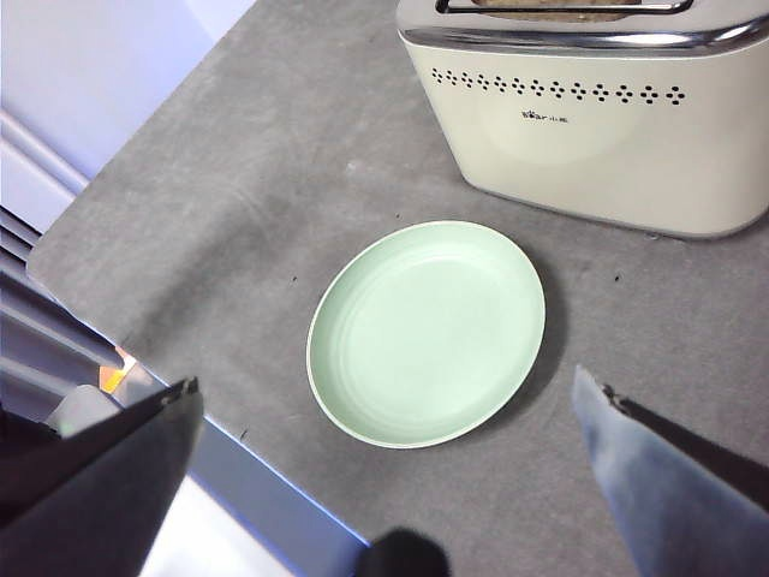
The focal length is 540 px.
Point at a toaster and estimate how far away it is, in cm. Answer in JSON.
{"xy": [620, 111], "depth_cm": 31.6}
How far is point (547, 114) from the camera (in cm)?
35.0
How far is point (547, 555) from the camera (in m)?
0.33
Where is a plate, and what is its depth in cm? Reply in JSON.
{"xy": [428, 325], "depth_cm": 44.0}
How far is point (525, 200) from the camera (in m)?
0.46
